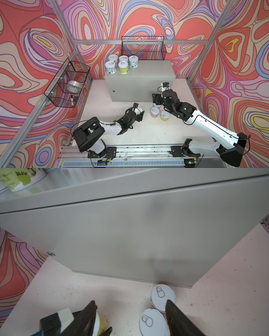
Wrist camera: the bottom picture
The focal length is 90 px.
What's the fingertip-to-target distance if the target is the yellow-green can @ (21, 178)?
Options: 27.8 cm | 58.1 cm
27.8 cm
